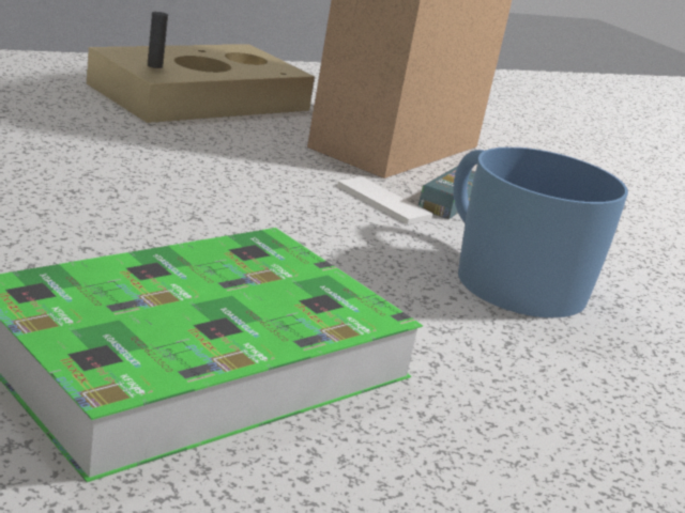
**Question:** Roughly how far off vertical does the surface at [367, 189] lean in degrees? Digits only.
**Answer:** 89

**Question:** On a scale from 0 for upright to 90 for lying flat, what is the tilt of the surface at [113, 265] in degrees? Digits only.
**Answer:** 90

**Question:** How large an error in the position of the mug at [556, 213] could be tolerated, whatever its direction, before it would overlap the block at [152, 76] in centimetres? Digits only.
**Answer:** 25

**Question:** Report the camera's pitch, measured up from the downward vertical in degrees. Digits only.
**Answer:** 66

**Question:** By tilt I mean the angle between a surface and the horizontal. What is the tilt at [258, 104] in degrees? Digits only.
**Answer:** 90

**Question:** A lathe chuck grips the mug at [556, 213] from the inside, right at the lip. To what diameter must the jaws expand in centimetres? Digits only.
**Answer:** 9

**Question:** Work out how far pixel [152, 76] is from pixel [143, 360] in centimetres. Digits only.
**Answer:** 44

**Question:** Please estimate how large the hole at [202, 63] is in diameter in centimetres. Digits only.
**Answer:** 5

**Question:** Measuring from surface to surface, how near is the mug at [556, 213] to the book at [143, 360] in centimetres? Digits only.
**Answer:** 11

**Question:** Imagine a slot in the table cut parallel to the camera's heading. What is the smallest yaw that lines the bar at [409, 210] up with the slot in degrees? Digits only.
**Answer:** 47

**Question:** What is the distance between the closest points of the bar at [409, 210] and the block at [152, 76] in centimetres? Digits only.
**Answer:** 16

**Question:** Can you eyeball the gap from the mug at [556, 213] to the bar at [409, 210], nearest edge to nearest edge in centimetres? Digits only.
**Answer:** 3

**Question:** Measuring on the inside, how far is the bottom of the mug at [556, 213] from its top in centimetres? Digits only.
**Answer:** 8

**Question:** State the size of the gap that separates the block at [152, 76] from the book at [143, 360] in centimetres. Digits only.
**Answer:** 27

